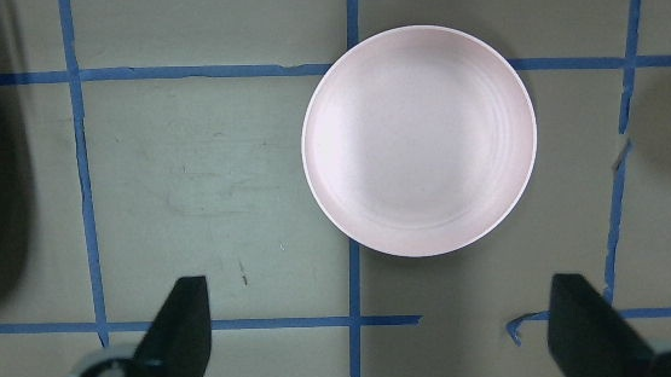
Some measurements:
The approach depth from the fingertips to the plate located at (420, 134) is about 33.6 centimetres.
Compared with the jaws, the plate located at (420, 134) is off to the right.
